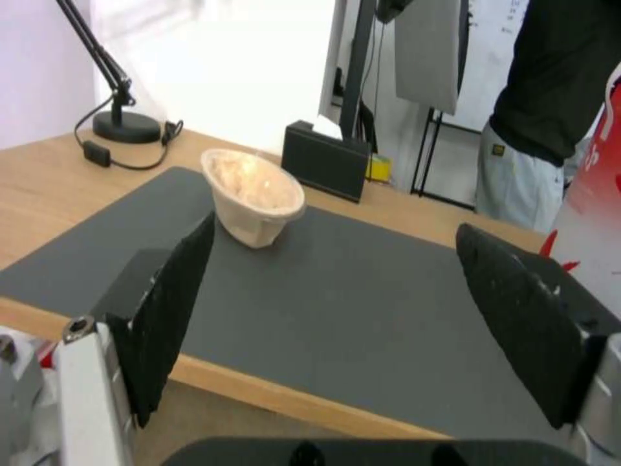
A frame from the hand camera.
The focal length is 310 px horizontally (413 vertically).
Query: Between the beige bowl and the black tissue box, which is nearer the lens?
Result: beige bowl
Query: How long does the black tissue box measure from end to end? (Unit: m)
Result: 0.193
Query: Can you estimate how far the beige bowl @ (259, 215) is from the black tissue box @ (326, 164)? (Unit: m)
Result: 0.347
